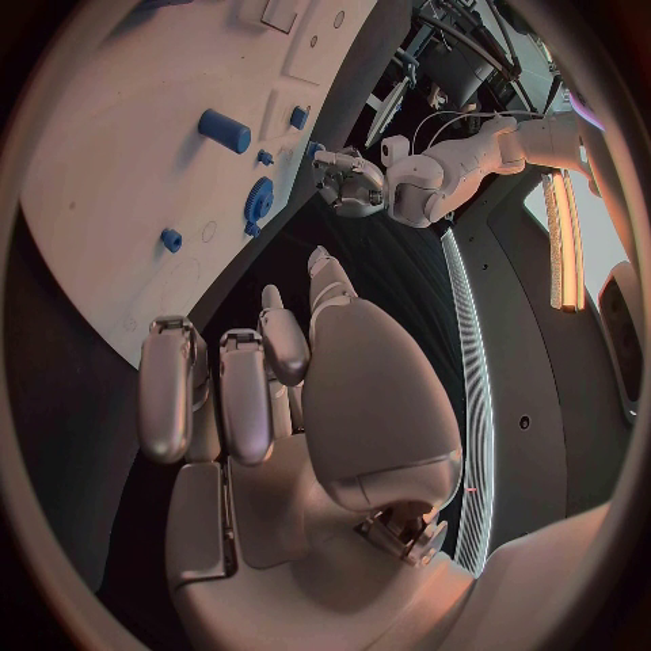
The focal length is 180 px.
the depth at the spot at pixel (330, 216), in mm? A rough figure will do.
999 mm
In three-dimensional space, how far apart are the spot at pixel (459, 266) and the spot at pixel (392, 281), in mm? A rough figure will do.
1774 mm
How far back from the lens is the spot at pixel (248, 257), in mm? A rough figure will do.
376 mm
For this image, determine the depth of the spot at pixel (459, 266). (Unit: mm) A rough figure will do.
2041 mm
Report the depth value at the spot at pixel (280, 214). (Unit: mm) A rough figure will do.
418 mm
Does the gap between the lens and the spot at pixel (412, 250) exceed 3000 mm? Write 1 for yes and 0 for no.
0
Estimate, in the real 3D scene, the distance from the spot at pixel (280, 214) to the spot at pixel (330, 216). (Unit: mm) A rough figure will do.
669 mm
